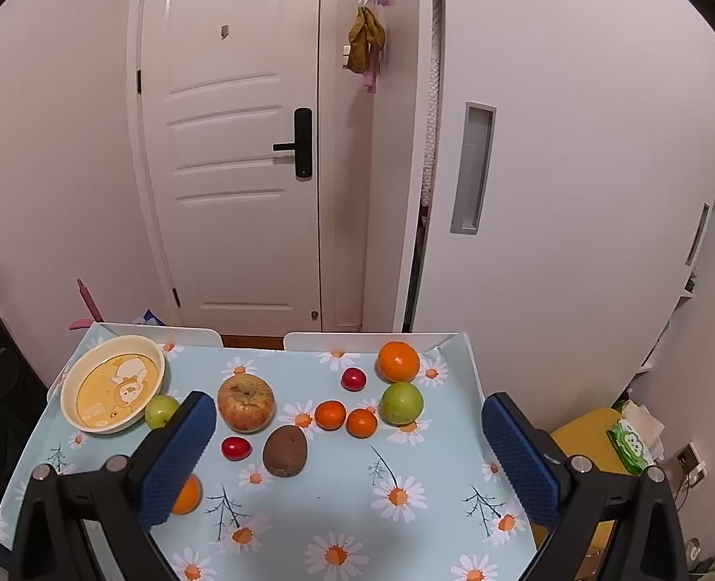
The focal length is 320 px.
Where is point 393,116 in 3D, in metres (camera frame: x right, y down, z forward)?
(0.068, -0.318, 0.510)

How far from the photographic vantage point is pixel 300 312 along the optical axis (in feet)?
4.95

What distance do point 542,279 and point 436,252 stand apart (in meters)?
0.22

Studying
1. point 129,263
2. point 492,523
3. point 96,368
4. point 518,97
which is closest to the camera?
point 492,523

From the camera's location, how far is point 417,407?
35.4 centimetres

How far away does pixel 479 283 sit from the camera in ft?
1.68

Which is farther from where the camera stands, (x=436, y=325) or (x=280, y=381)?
(x=436, y=325)

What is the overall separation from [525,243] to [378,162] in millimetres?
463

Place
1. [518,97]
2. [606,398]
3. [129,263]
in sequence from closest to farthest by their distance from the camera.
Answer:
[518,97] < [606,398] < [129,263]

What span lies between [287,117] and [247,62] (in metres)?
0.28

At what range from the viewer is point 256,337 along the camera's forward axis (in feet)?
5.20

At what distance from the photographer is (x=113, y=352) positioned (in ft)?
1.36

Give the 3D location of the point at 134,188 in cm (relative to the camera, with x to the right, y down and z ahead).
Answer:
(-95.8, -45.7, 106.7)

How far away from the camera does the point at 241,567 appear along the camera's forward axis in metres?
0.20

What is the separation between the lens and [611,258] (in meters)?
0.49

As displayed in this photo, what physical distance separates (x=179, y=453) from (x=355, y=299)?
55.31 inches

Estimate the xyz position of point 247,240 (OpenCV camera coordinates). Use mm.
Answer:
(-472, -220, 1289)

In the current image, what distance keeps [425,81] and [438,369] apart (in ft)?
1.33

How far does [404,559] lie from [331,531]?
8.1 centimetres

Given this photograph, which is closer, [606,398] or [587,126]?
[587,126]

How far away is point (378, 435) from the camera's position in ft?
1.18

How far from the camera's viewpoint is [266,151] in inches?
42.99

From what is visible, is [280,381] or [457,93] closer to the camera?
[457,93]
